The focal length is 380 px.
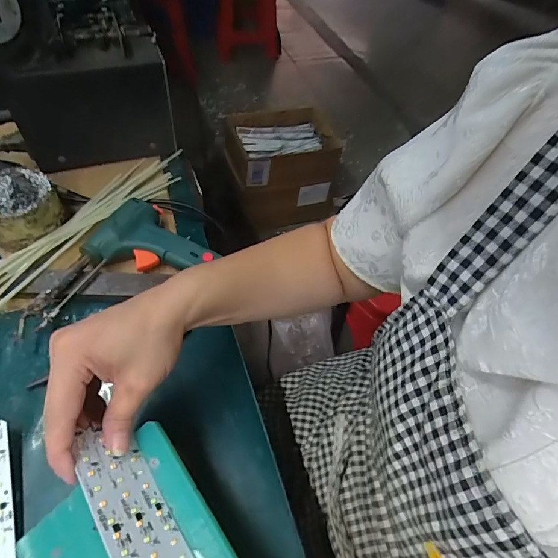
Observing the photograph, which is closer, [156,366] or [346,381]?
[156,366]

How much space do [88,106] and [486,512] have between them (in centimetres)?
55.0

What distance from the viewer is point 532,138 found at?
0.211 metres

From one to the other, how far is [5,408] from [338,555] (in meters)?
0.356

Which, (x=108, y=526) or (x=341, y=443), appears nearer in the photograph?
(x=108, y=526)

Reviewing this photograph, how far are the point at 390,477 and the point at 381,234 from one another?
0.609ft

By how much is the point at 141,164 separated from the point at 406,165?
1.336 ft

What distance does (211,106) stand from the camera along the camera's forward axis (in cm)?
190.8

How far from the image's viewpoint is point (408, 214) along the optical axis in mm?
254

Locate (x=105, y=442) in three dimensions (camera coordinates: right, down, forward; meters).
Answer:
(-0.120, 0.113, 0.265)

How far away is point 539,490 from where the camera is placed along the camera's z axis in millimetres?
183

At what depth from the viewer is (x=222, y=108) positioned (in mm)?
1932

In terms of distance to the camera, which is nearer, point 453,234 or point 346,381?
point 453,234

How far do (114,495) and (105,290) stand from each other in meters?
0.230

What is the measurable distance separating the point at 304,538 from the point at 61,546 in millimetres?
253

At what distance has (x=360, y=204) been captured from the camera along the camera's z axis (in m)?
0.353

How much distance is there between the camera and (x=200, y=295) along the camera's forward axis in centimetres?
29.2

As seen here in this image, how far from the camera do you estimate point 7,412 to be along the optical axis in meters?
0.353

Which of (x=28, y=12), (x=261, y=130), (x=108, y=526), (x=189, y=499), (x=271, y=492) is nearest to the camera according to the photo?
(x=108, y=526)

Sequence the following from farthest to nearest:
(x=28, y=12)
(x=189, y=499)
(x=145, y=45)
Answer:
(x=145, y=45) > (x=28, y=12) > (x=189, y=499)

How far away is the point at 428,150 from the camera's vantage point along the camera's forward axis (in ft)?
0.882

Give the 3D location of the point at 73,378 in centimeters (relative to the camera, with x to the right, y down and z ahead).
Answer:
(-12.8, 6.2, 24.0)

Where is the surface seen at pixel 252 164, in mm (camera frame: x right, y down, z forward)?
(-84, -356, 1199)
